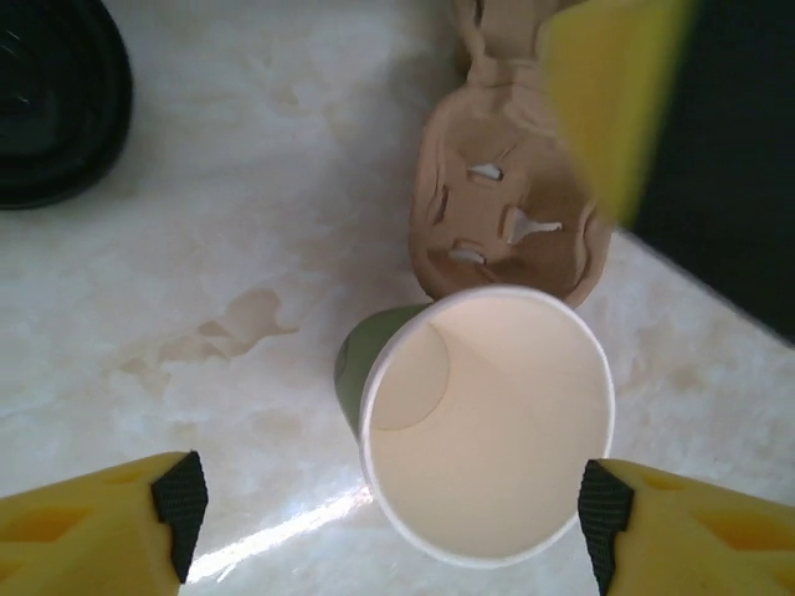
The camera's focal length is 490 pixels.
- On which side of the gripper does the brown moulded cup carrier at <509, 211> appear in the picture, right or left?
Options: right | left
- right
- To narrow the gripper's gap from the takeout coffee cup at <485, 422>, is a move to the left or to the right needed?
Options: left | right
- right
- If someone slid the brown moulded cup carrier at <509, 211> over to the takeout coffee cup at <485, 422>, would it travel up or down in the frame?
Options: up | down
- down
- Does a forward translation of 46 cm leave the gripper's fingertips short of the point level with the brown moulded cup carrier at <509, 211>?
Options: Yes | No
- No
